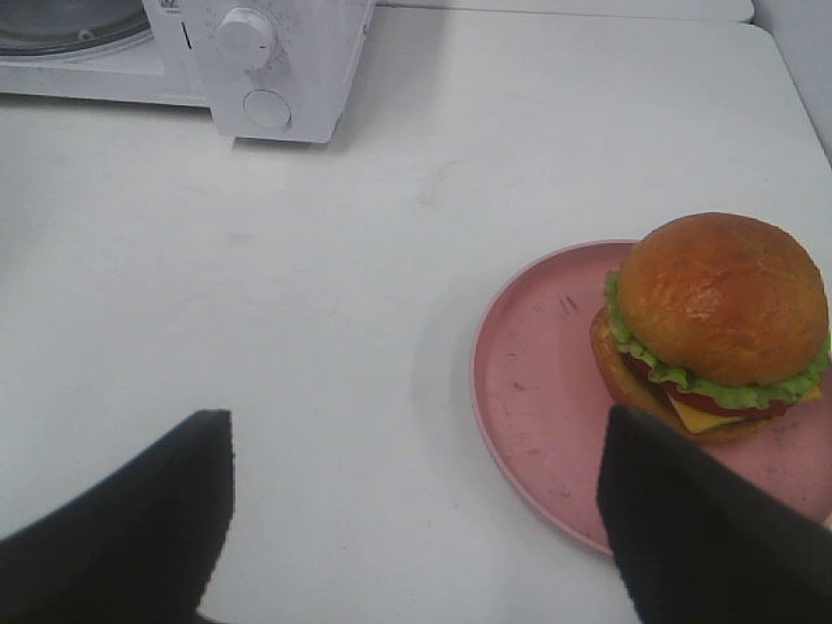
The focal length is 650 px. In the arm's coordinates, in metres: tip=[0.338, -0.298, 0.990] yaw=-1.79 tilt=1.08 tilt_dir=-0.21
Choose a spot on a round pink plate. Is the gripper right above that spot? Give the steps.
Round pink plate: at (540, 390)
Spot straight below the gripper: below the picture
Gap right in the picture ≈ 0.075 m
Gap up in the picture ≈ 0.150 m
Picture right, in the arm's axes = (cos(yaw), sin(yaw)) = (cos(-1.79), sin(-1.79)) = (-0.217, -0.976)
Picture up, in the arm's axes = (-sin(yaw), cos(yaw)) = (0.976, -0.217)
Move = gap right × picture right + gap up × picture up = 0.075 × (-0.217, -0.976) + 0.150 × (0.976, -0.217) = (0.130, -0.106) m
New position = tip + move = (0.338, -0.298) + (0.130, -0.106) = (0.468, -0.404) m
Length of the move = √(0.130² + (-0.106)²) = 0.168 m
Lined up (within 0.02 m)? 0.168 ≥ 0.02, so no
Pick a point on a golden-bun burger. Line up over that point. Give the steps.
Golden-bun burger: at (714, 326)
Spot straight below the gripper: below the picture
Gap right in the picture ≈ 0.134 m
Gap up in the picture ≈ 0.121 m
Picture right, in the arm's axes = (cos(yaw), sin(yaw)) = (cos(-1.79), sin(-1.79)) = (-0.217, -0.976)
Picture up, in the arm's axes = (-sin(yaw), cos(yaw)) = (0.976, -0.217)
Move = gap right × picture right + gap up × picture up = 0.134 × (-0.217, -0.976) + 0.121 × (0.976, -0.217) = (0.089, -0.157) m
New position = tip + move = (0.338, -0.298) + (0.089, -0.157) = (0.427, -0.455) m
Length of the move = √(0.089² + (-0.157)²) = 0.180 m
Already lined up (within 0.02 m)? 0.180 ≥ 0.02, so no
